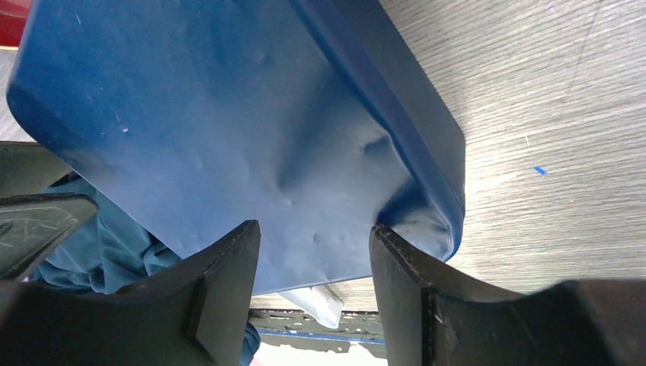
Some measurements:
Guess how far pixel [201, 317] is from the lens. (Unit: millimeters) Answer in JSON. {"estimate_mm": 77}
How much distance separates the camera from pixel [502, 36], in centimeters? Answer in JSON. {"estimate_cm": 13.8}
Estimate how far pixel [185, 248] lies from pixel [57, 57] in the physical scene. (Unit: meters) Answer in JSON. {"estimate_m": 0.123}
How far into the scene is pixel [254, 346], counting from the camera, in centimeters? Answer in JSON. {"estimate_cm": 44.6}
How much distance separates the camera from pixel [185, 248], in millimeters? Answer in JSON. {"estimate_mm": 213}
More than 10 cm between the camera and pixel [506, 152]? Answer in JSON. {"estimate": true}
